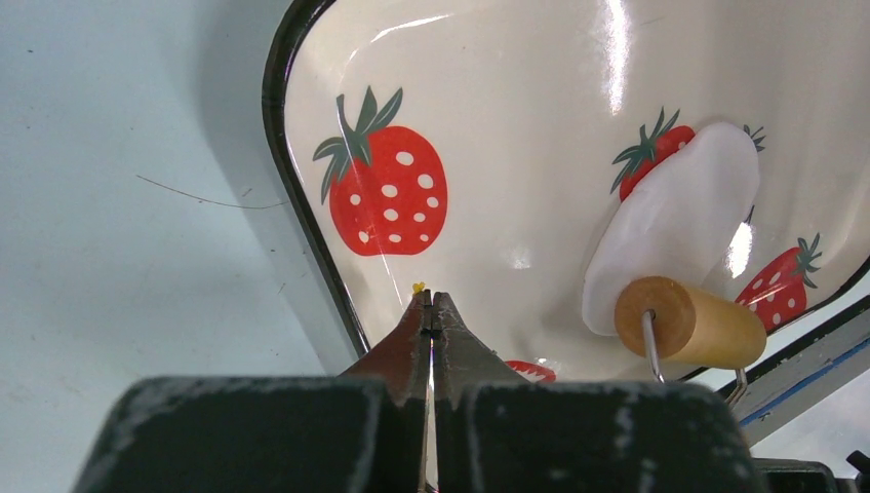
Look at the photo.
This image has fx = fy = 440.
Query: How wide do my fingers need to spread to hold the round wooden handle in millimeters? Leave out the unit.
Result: 36
